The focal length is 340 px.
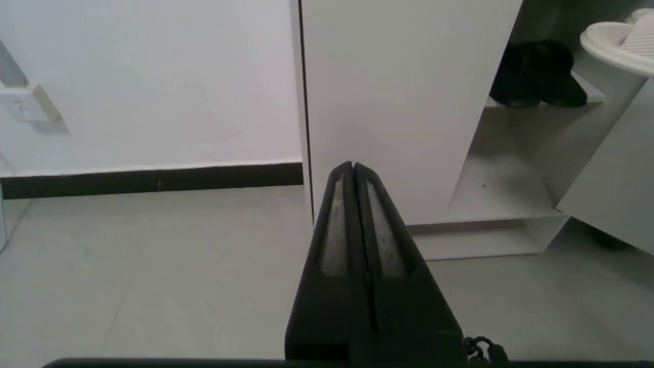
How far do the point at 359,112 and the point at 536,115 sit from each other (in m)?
0.475

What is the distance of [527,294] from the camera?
67.1 centimetres

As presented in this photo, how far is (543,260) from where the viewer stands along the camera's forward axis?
72.8 centimetres

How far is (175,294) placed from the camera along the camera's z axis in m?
0.672

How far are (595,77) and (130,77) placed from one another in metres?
0.841

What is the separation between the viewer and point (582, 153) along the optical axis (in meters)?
0.575

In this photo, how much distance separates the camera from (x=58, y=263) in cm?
72.6

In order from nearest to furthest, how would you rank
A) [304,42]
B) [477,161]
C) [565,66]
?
[304,42] < [565,66] < [477,161]

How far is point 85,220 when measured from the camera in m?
0.805

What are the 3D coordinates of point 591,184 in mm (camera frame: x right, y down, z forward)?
(447, -6, 559)

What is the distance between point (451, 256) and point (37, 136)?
37.22 inches

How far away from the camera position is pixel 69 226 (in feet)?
2.606

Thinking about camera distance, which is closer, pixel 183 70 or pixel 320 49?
pixel 320 49

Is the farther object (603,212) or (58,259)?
(58,259)

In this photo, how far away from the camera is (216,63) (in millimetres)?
655

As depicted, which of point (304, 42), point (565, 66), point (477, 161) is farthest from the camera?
point (477, 161)

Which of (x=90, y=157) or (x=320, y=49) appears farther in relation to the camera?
(x=90, y=157)

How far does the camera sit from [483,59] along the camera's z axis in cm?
40.4

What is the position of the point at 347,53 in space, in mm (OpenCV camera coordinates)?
(25, -152, 379)

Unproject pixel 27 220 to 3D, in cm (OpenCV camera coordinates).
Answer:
(-72.8, 7.9, 81.0)

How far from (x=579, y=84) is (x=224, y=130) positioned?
677 mm

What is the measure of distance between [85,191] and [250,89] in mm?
524

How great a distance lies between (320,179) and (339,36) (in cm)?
20.7
